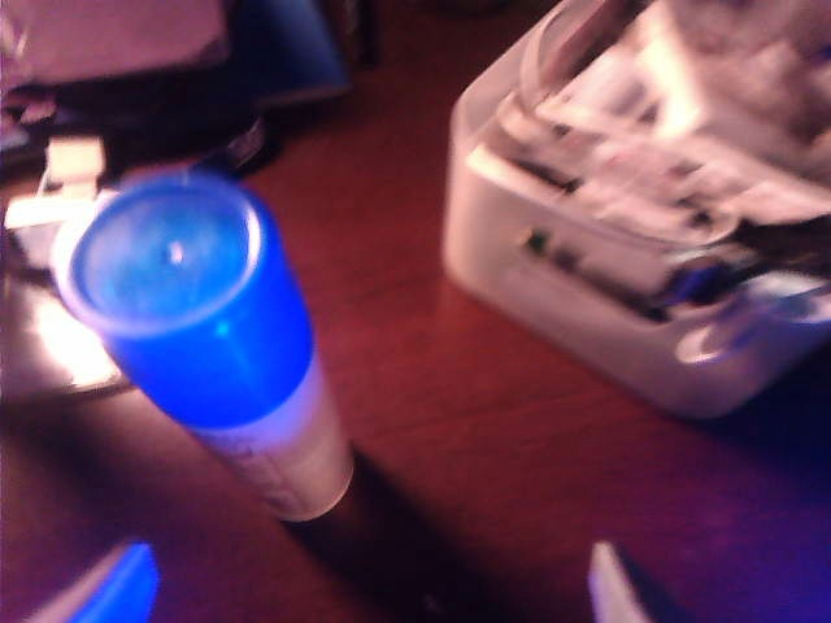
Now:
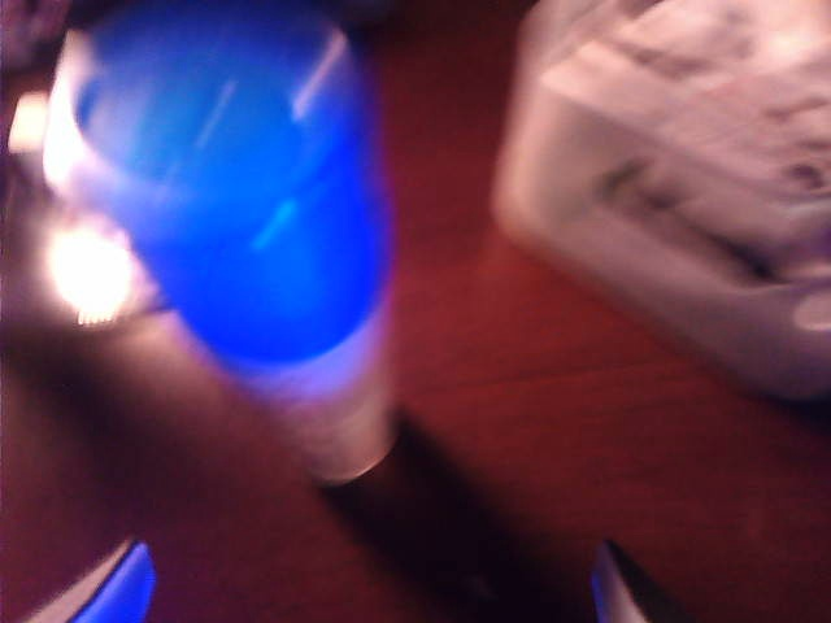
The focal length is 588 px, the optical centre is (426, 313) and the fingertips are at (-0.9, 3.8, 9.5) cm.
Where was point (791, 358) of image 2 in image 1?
[692, 384]
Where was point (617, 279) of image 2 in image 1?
[541, 325]
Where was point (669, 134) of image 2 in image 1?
[563, 205]
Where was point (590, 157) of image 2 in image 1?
[505, 226]
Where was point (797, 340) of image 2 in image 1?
[692, 368]
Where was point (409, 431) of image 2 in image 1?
[367, 469]
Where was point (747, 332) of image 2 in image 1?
[649, 364]
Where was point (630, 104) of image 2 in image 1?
[531, 182]
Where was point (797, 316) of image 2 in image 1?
[687, 347]
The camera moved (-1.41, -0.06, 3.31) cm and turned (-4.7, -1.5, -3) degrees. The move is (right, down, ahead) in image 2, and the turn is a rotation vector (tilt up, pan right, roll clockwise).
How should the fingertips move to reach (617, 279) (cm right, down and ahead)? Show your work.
Match in image 1: (541, 325)
Lens distortion: small
Corrected for the turn = (541, 325) rotated by (4.7, 1.5, 3) degrees = (558, 283)
Disparity in x = 558 - 617 = -59 px
Pixels from centre = 558 - 426 = 132 px
Depth = (focal length * move right - pixels from centre * move ahead) / disparity = (588 * (-1.41) - 132 * 3.31) / (-59) = (-829.08 - 436.92) / (-59) = -1266 / (-59) = 21.5 cm
Right of the camera = (x - centre x) * depth / focal length = (617 - 426) * 21.5 / 588 = 7.0 cm
Down from the camera = (y - centre y) * depth / focal length = (279 - 313) * 21.5 / 588 = -1.2 cm
Offset = (right, down, depth) - fingertips = (7.0, -1.2, 21.5) - (-0.9, 3.8, 9.5) = (7.9, -5.0, 12.0) cm
Is that point where the fingertips would close? no
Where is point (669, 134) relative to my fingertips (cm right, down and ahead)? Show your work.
Match in image 1: (563, 205)
Lens distortion: small
Corrected for the turn = (563, 205) rotated by (4.7, 1.5, 3) degrees = (589, 161)
Disparity in x = 589 - 669 = -80 px
Pixels from centre = 589 - 426 = 163 px
Depth = (focal length * move right - pixels from centre * move ahead) / disparity = (588 * (-1.41) - 163 * 3.31) / (-80) = (-829.08 - 539.53) / (-80) = -1368.61 / (-80) = 17.1 cm
Right of the camera = (x - centre x) * depth / focal length = (669 - 426) * 17.1 / 588 = 7.1 cm
Down from the camera = (y - centre y) * depth / focal length = (134 - 313) * 17.1 / 588 = -5.2 cm
Offset = (right, down, depth) - fingertips = (7.1, -5.2, 17.1) - (-0.9, 3.8, 9.5) = (8.0, -9.0, 7.6) cm
Is that point where the fingertips would close? no
